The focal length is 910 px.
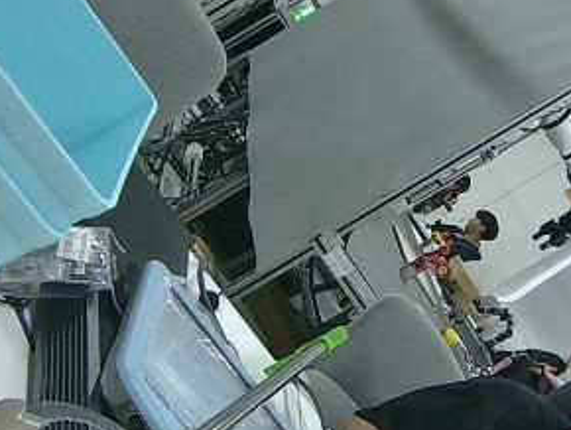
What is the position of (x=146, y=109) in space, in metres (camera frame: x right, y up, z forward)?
(-0.102, 0.079, 0.692)

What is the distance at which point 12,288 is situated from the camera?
75.7 cm

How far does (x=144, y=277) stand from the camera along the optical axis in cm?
81.4

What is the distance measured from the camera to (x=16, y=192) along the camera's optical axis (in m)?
0.489

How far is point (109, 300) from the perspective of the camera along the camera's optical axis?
786mm

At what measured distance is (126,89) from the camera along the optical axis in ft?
2.289

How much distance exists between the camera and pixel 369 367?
1988mm

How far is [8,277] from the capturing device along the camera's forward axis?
2.451 ft

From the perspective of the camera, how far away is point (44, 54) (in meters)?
0.693

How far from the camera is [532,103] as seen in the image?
2299 millimetres
